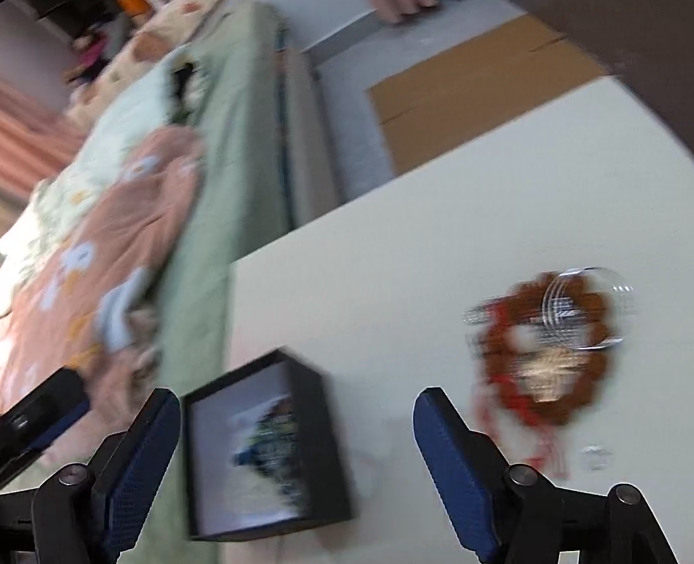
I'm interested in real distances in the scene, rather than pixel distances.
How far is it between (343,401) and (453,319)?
96 mm

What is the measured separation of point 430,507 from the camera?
0.685 ft

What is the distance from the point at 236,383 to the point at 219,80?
84.1 centimetres

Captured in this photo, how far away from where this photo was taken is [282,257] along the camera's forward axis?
1.280 ft

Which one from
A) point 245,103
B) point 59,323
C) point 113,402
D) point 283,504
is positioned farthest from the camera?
point 245,103

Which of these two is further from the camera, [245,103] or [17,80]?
[17,80]

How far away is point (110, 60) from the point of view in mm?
1689

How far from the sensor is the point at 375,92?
1257mm

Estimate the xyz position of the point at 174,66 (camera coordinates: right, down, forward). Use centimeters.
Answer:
(-42.3, -56.2, 84.8)

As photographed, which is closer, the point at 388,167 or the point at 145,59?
the point at 388,167

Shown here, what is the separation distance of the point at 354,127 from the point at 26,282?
3.745 feet

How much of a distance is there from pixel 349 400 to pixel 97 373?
318mm

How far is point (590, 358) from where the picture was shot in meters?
0.19

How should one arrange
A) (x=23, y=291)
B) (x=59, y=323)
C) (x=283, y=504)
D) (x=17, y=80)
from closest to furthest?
(x=283, y=504) < (x=59, y=323) < (x=23, y=291) < (x=17, y=80)

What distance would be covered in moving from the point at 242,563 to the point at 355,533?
0.10 m

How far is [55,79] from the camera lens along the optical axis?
5.240ft

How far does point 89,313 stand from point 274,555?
37.6 cm

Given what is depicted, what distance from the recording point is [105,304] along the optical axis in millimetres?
435

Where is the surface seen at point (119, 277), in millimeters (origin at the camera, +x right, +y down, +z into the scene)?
(-303, -7, 472)

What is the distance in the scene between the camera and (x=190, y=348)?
40.6cm

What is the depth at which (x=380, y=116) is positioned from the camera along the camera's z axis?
46.46 inches

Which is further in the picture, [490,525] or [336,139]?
[336,139]

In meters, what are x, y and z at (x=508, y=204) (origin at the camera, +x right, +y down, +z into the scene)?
(0.123, -0.058, 0.280)
